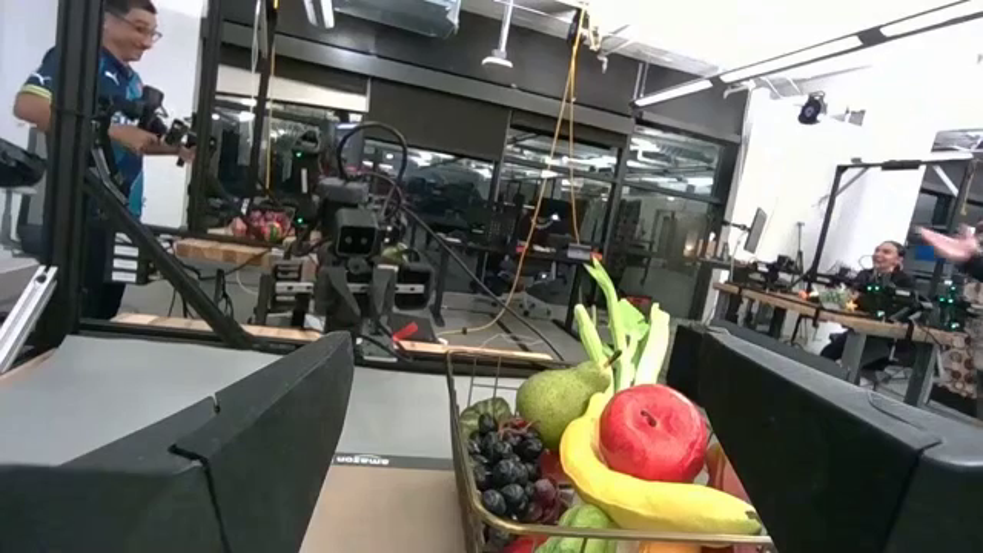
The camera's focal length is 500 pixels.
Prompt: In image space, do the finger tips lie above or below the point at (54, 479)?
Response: above

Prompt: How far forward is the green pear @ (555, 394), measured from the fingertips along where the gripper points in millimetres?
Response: 292 mm

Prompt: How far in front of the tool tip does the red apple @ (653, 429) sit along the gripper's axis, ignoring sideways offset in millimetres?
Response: 202 mm

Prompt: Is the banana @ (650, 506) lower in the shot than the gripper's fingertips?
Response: yes

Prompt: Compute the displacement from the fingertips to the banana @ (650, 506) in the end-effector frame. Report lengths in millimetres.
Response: 91 mm right, 193 mm down and 148 mm forward

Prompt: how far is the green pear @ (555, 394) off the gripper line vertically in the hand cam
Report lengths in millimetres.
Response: 207 mm down

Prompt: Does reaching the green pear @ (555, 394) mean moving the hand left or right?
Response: right

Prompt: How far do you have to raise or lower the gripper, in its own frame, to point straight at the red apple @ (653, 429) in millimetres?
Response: 176 mm down

